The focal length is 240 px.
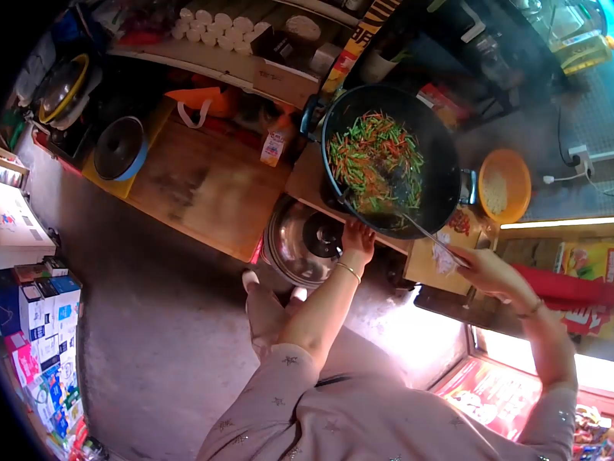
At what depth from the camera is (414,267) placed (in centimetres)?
76.2

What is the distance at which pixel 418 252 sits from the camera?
74.5 centimetres

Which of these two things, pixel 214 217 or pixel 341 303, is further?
pixel 214 217

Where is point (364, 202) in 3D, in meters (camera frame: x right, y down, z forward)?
(0.136, -0.067, 0.549)

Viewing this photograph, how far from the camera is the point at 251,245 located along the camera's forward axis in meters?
0.811

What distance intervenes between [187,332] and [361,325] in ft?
3.652

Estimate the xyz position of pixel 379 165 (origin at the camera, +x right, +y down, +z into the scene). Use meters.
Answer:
(0.186, -0.174, 0.587)

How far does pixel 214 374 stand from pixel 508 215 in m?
1.835

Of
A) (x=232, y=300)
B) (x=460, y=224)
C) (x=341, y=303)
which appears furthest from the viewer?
(x=232, y=300)

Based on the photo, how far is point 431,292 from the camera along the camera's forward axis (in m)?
1.330

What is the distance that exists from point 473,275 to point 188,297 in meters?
1.370

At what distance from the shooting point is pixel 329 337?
34.6 centimetres

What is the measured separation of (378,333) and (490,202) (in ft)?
3.677

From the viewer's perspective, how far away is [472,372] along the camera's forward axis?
1.357 meters

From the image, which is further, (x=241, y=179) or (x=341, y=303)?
(x=241, y=179)

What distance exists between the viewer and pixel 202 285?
123.1 cm

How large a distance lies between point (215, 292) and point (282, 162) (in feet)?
2.789

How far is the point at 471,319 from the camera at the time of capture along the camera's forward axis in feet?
2.911

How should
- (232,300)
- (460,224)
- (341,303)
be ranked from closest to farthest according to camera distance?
(341,303)
(460,224)
(232,300)

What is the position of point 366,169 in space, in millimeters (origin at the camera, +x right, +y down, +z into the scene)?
(147, -154, 570)

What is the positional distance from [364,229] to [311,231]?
227 mm

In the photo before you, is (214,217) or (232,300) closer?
(214,217)

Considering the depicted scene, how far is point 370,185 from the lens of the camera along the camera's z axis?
56.9 cm
